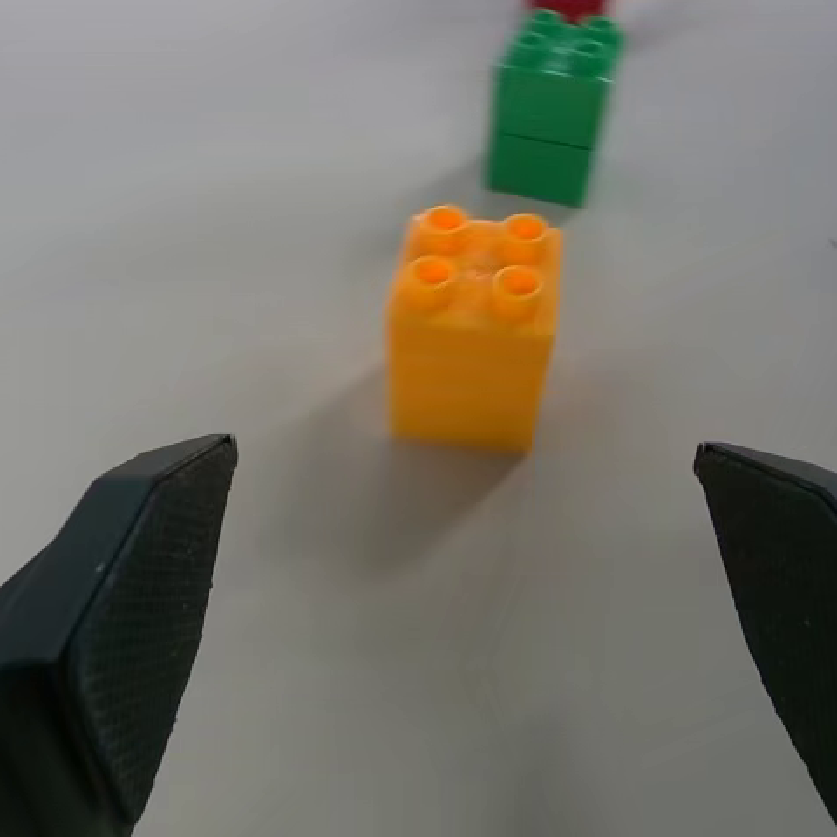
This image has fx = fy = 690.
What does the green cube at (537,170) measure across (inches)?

around 0.7 in

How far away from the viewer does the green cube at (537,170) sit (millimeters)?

around 220 mm

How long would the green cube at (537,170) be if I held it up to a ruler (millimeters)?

around 32 mm

